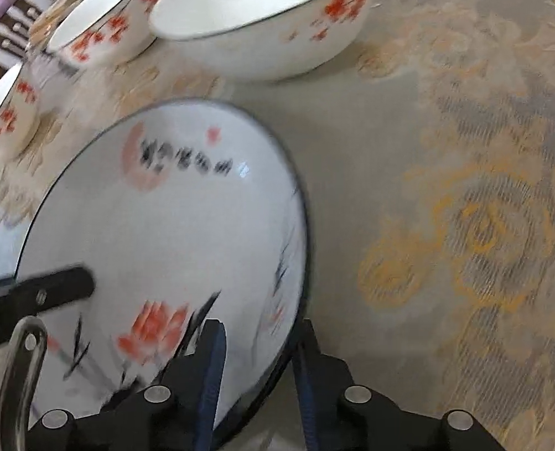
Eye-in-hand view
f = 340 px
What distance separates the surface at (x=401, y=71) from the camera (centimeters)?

16.5 centimeters

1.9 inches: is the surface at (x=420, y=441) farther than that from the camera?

yes

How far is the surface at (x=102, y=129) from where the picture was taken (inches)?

9.4 inches

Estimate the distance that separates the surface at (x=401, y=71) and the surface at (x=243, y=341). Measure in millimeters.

158 millimeters

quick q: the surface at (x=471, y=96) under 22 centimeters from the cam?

yes

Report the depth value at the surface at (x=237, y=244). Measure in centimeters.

14.4 centimeters

